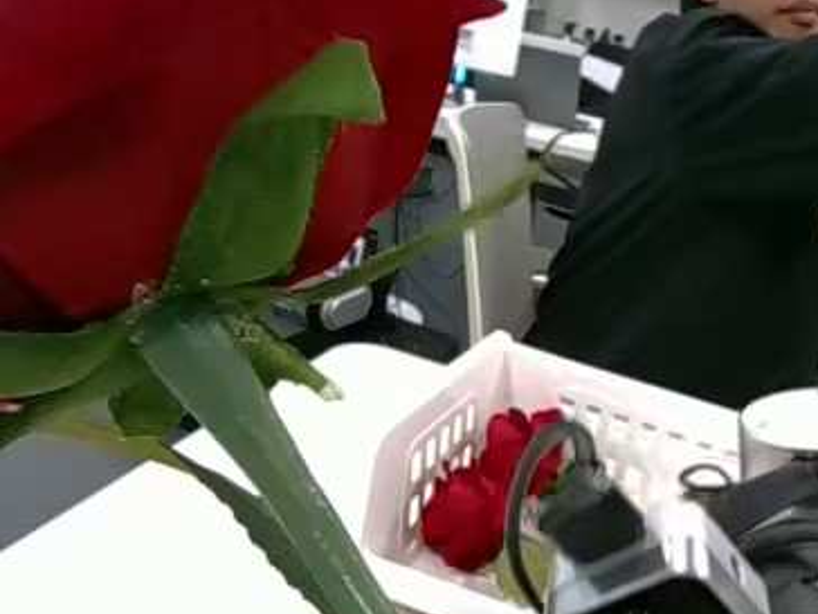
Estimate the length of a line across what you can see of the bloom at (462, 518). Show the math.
True span ≈ 7.4 cm
Opposite edges: (462, 468), (462, 570)
Span in the image = 570 - 468 = 102 px
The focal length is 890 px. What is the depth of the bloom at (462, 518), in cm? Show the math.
Depth = focal length * true span / span in the image = 890 * 7.4 / 102 = 64.6 cm
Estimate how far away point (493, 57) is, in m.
2.726
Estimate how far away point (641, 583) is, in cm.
18.6
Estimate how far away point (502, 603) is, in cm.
57.7
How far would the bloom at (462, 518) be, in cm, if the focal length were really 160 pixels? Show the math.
Depth = focal length * true span / span in the image = 160 * 7.4 / 102 = 11.6 cm
